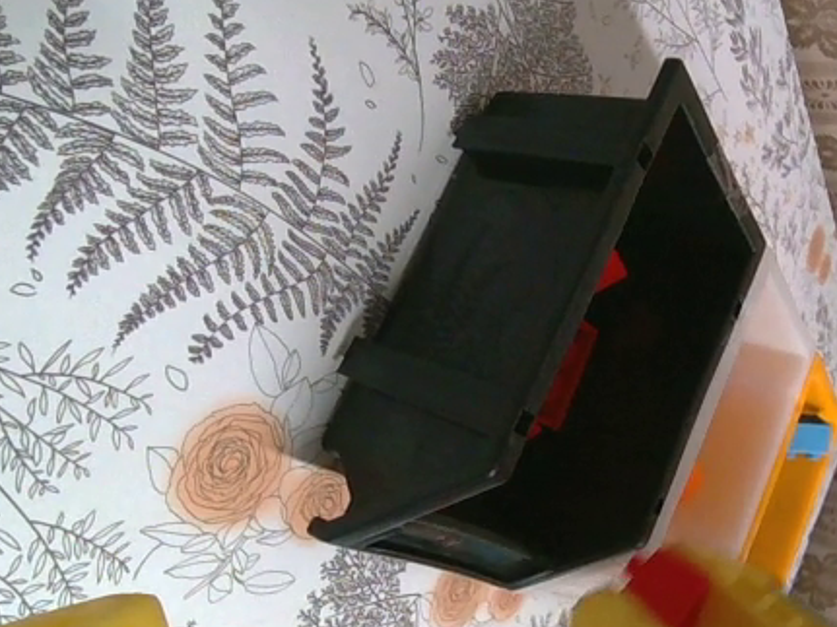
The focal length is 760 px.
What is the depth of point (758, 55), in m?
0.458
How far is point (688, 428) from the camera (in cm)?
30.6
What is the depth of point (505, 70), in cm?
28.8
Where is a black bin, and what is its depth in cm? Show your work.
Pixel: (465, 297)
Edge pixels: (450, 568), (634, 100)
Size in the image = sqrt((634 - 450)^2 + (568 - 100)^2) = 503 px
Physical size ≈ 17.7 cm
Depth = focal length * physical size / size in the image = 760 * 17.7 / 503 = 26.7 cm
